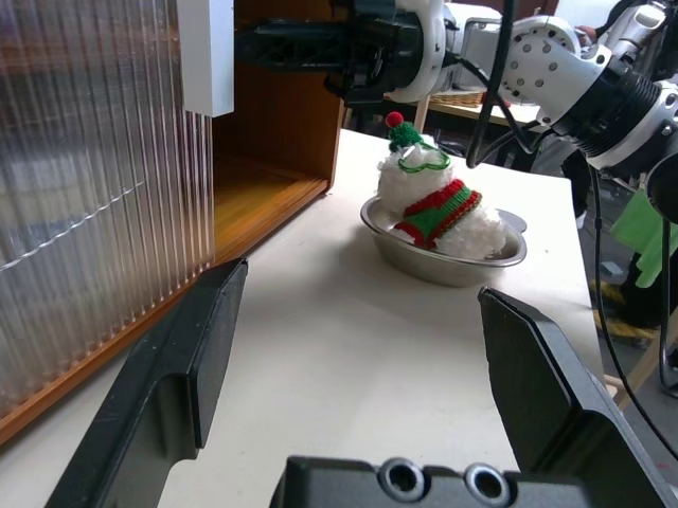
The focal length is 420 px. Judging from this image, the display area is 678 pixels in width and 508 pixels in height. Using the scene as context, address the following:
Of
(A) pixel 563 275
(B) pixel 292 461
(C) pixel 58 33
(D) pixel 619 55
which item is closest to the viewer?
(B) pixel 292 461

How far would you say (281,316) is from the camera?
295 millimetres

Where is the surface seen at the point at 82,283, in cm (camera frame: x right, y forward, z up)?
(-12.1, 19.7, -1.3)

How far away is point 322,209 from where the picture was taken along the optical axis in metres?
0.45

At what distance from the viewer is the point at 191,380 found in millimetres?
67

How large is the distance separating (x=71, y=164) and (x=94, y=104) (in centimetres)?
2.8

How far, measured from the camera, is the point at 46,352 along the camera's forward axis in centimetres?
19.0

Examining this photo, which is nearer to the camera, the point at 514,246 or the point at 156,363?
the point at 156,363

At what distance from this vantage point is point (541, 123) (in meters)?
0.30

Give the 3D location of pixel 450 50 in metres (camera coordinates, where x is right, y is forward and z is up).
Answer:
(0.074, 0.276, 0.137)

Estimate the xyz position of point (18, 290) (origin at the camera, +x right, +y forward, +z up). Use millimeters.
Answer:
(-130, 169, -14)

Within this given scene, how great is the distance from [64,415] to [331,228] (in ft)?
0.89

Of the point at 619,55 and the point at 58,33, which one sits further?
the point at 619,55

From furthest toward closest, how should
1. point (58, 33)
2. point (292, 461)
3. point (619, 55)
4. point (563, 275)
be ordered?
point (563, 275), point (619, 55), point (58, 33), point (292, 461)

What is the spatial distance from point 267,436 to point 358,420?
0.164 feet

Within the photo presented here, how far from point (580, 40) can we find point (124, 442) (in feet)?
1.10

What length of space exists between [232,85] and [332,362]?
0.565ft

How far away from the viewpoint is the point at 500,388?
0.312 feet

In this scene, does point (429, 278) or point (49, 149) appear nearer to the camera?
point (49, 149)

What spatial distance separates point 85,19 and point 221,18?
0.06 m

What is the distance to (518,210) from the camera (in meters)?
0.52

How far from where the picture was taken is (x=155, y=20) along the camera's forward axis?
19.0 centimetres

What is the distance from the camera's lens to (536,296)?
0.35m
